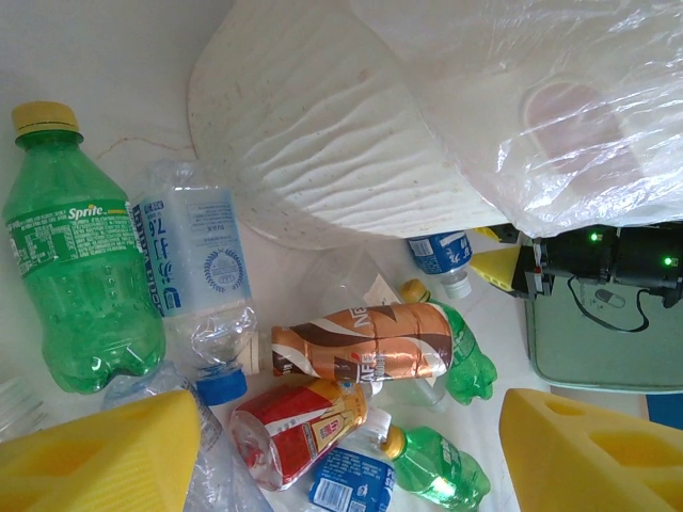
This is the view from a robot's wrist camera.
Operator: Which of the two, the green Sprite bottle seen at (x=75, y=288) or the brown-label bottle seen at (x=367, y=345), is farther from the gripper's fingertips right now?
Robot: The brown-label bottle.
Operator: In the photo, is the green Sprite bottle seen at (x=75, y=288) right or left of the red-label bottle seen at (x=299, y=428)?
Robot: Left.
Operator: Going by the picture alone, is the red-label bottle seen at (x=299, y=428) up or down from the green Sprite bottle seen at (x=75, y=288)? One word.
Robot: Down.
